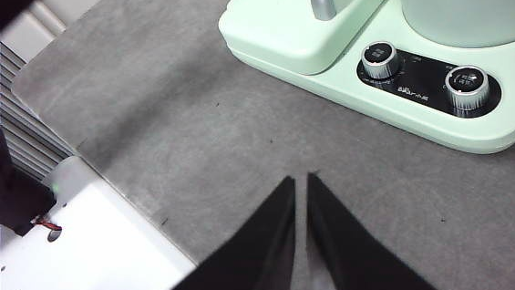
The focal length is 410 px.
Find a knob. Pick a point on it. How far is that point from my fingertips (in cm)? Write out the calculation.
Where the fingertips would meet: pixel (302, 189), depth ≈ 12.3 cm
Knob: pixel (467, 82), depth ≈ 34.2 cm
Forward = object depth − fingertip depth = 34.2 − 12.3 = 21.9 cm
Right of the fingertips ≈ 13.8 cm
Down from the fingertips ≈ -3.7 cm
Distance = √(forward² + right² + down²) = √(21.9² + 13.8² + (-3.7)²) = 26.1 cm
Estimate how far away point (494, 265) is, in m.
0.318
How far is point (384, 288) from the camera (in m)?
0.068
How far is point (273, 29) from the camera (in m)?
0.453
